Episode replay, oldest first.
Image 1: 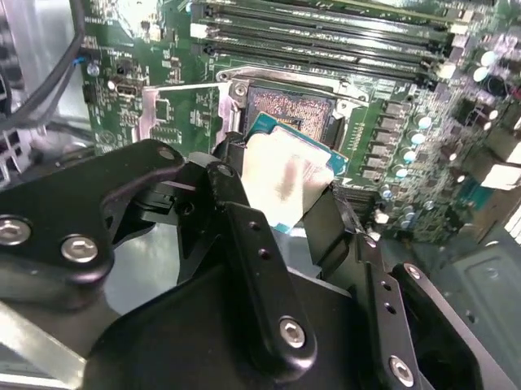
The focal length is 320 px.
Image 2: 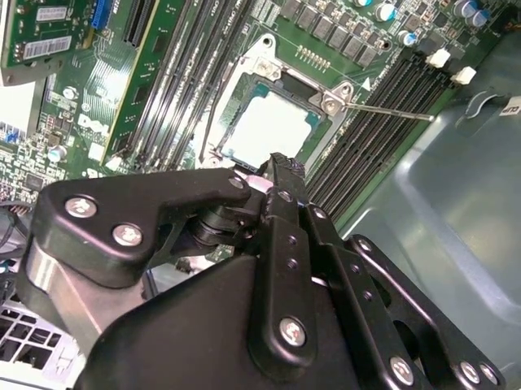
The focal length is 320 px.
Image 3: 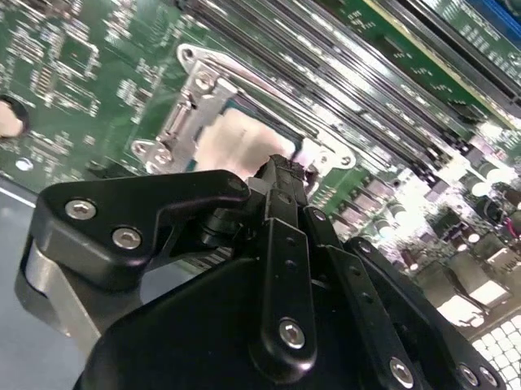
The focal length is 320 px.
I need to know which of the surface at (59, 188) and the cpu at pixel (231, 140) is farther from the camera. The cpu at pixel (231, 140) is more distant.
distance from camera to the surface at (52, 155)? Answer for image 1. It's roughly 27.4 cm from the lens.
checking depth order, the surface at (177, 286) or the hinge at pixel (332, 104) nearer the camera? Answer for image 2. Pretty sure it's the surface at (177, 286).
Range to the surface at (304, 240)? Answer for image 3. 9.6 cm.
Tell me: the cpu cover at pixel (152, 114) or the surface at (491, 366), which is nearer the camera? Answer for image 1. It's the surface at (491, 366).
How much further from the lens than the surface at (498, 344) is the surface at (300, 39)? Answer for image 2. Approximately 5.6 cm.
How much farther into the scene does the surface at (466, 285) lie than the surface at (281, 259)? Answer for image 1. My estimate is 14.1 cm.
